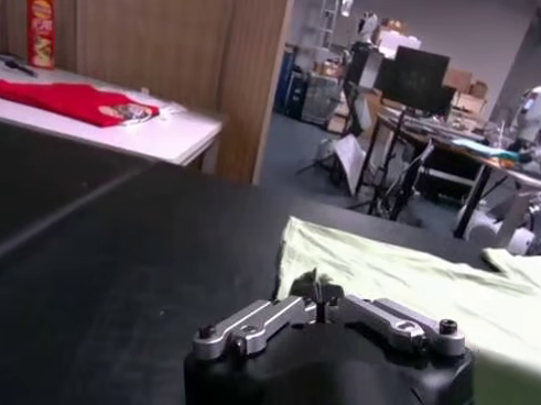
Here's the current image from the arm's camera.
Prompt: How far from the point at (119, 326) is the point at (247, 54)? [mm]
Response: 1024

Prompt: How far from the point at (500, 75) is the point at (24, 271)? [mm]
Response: 8221

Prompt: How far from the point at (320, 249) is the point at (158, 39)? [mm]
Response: 1135

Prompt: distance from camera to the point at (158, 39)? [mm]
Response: 1292

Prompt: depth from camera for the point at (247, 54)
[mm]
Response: 1146

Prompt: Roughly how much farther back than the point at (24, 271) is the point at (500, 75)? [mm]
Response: 6276

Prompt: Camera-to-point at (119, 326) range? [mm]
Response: 290

